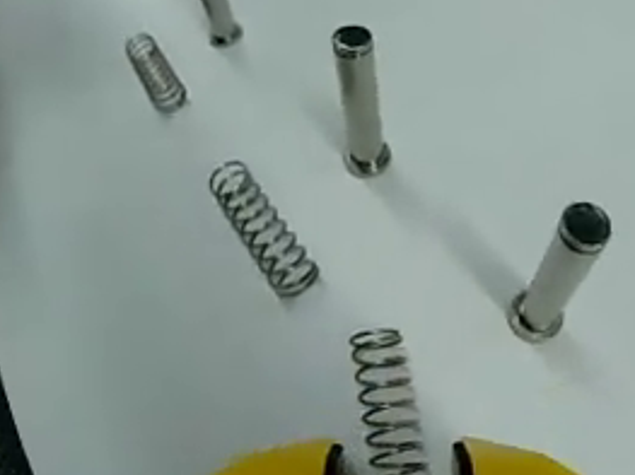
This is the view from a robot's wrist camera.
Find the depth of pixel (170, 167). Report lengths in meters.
0.20

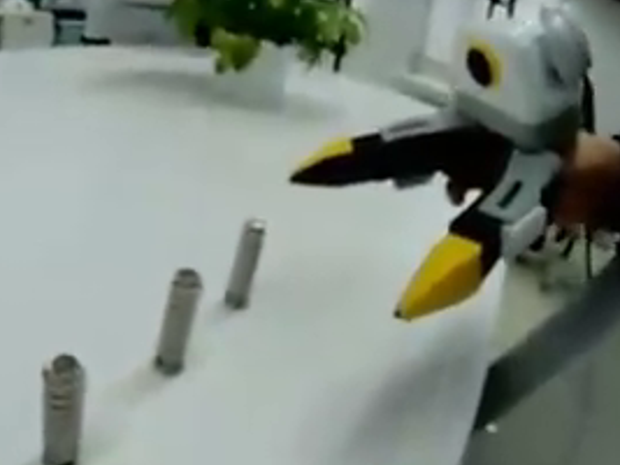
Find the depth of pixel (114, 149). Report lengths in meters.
0.53

